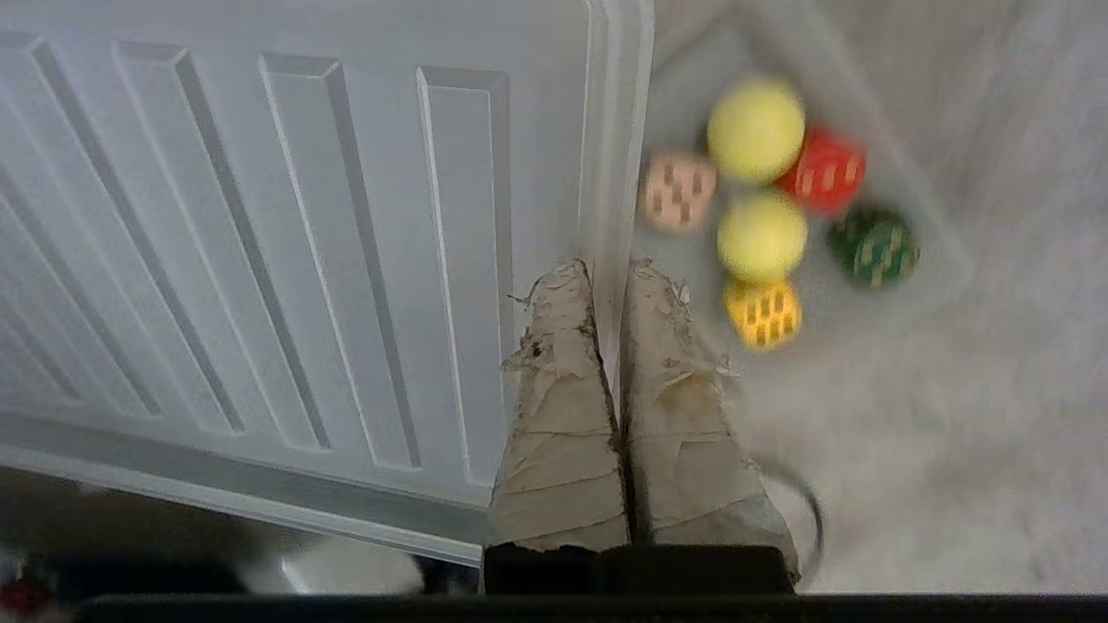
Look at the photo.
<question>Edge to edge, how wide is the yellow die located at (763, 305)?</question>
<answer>~54 mm.</answer>
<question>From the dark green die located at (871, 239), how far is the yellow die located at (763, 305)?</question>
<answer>~86 mm.</answer>
